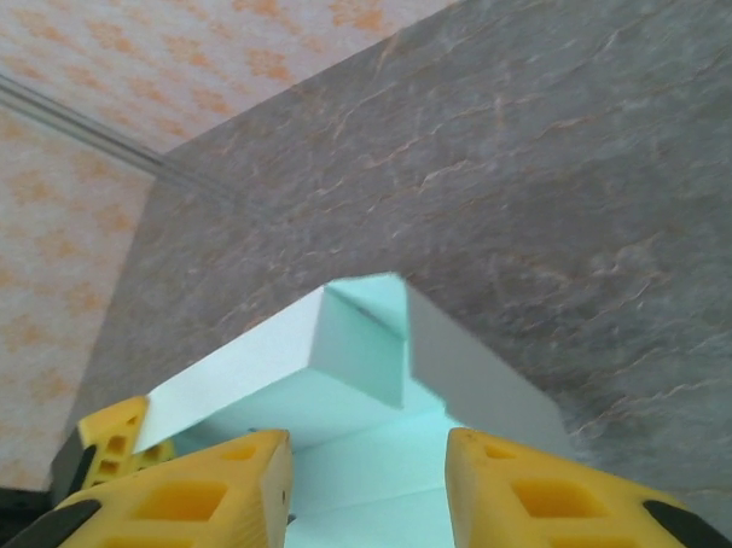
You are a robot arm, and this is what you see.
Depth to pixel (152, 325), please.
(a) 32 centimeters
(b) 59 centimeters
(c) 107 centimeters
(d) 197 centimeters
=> b
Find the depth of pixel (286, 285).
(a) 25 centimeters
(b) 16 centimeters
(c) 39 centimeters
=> c
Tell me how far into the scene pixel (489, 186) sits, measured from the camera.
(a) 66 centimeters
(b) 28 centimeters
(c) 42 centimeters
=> b
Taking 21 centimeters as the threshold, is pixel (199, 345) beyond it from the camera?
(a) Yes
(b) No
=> a
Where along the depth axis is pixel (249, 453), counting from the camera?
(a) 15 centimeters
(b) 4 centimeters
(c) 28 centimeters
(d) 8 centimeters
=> d
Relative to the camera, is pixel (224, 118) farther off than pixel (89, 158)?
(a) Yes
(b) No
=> b
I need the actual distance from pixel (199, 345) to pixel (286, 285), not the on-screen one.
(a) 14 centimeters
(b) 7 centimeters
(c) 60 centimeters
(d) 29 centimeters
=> a
